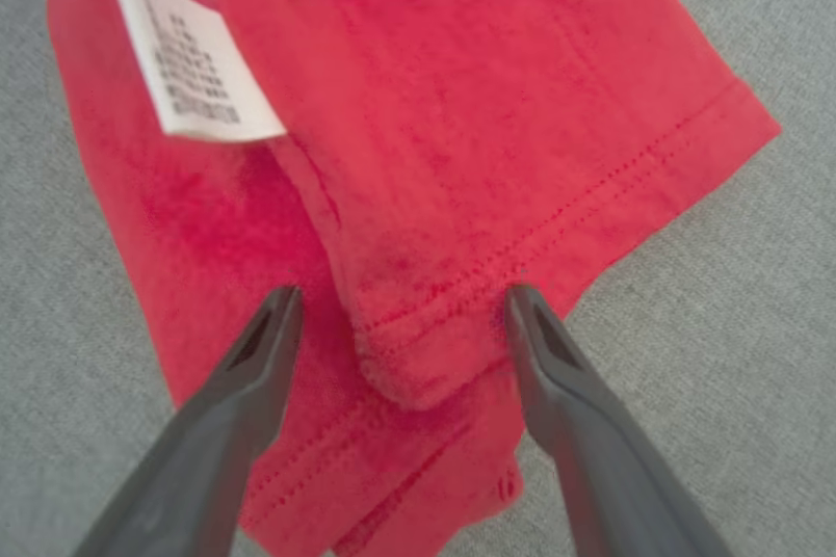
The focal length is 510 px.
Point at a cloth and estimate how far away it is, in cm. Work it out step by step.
Location: (520, 124)
Endpoints: (126, 266), (705, 42)
Size in pixels = √((705 − 126)² + (266 − 42)²) = 621 px
Real size ≈ 15.0 cm
Distance from the camera = focal length × real size ÷ size in pixels = 510 × 15.0 ÷ 621 = 12.3 cm
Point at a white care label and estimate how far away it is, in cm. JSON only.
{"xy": [210, 103], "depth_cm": 7.9}
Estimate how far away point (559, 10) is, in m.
0.124
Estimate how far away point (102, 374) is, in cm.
12.3
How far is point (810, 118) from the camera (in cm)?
15.1
